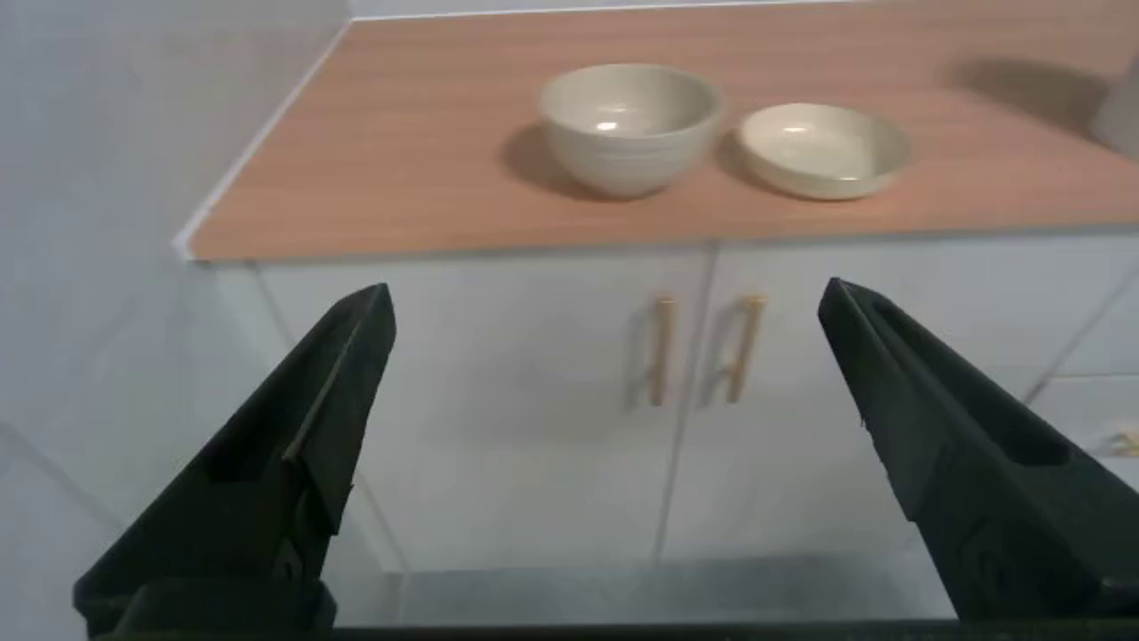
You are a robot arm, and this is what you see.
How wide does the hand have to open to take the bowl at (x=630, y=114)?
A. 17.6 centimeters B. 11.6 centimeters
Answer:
B
